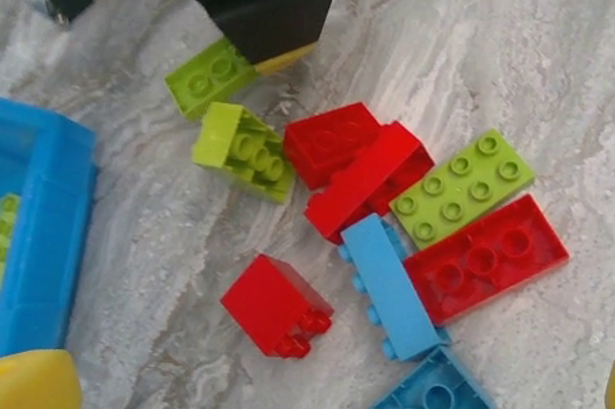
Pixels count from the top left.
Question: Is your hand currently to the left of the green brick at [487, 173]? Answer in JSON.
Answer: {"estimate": true}

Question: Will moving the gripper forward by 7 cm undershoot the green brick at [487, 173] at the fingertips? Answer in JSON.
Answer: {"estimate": true}

